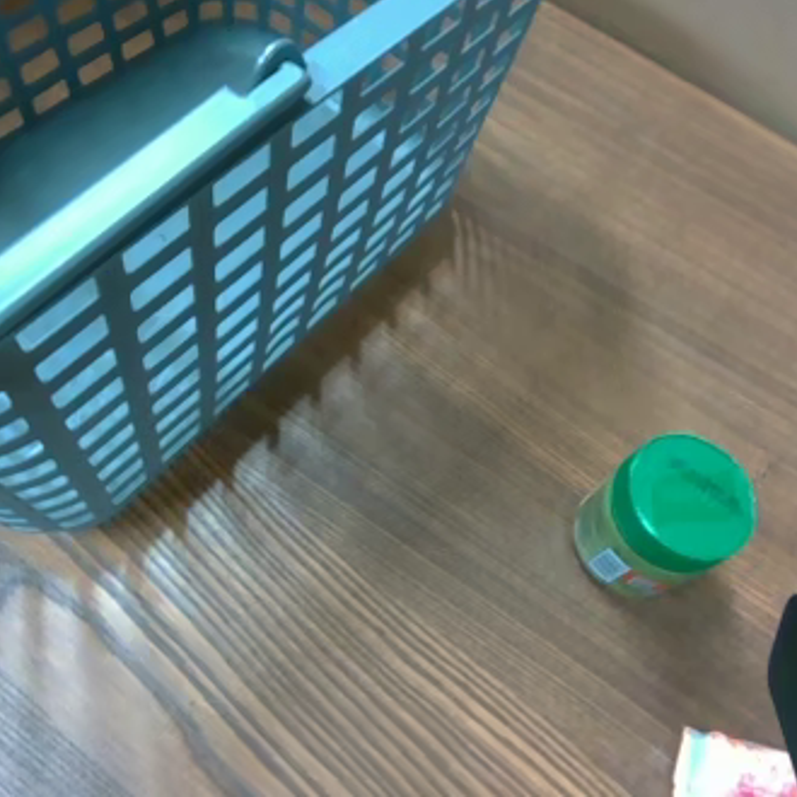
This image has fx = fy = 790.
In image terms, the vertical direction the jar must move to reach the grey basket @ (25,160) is up.
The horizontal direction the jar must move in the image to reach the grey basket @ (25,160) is left.
